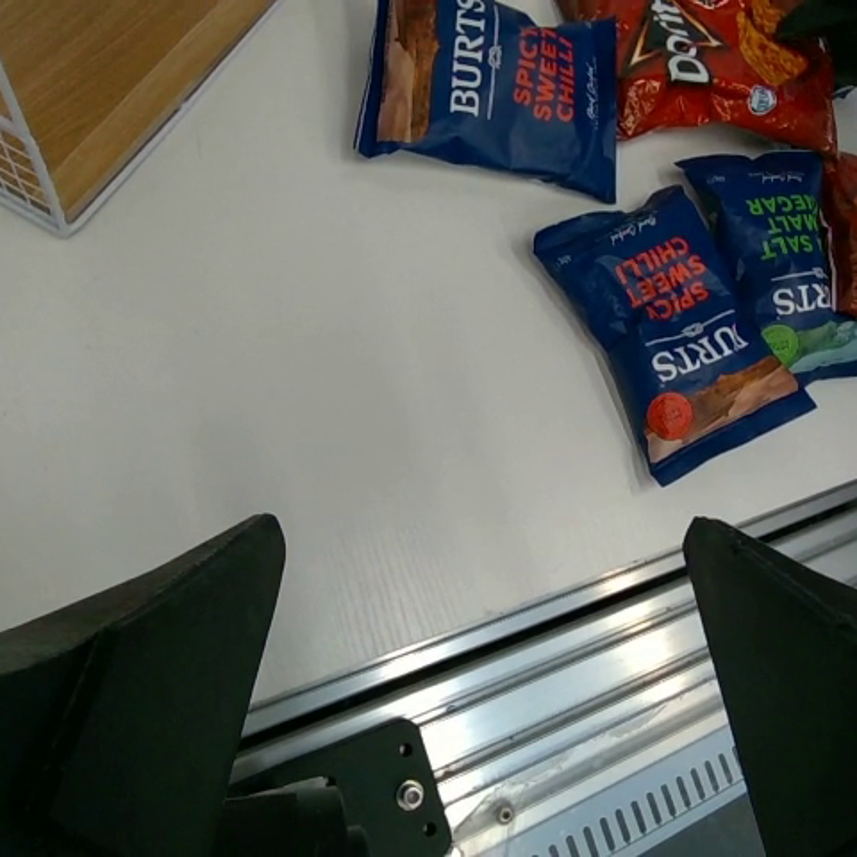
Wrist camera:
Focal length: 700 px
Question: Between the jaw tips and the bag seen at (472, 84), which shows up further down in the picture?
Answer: the jaw tips

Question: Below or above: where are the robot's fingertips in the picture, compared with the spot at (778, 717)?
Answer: above

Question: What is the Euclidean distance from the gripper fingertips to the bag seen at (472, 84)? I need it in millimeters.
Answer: 380

